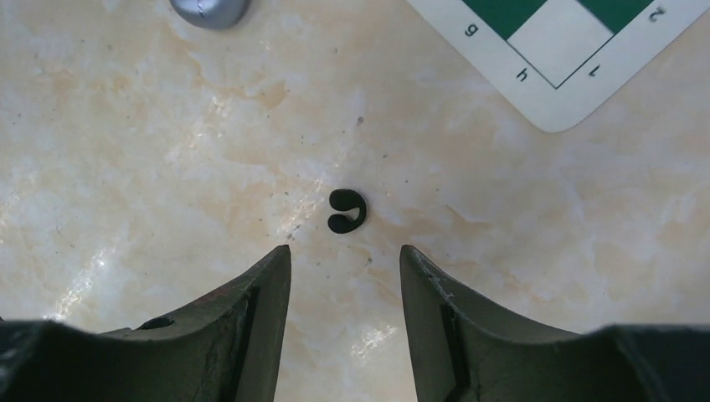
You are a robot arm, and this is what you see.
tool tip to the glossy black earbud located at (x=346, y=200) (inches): 2.8
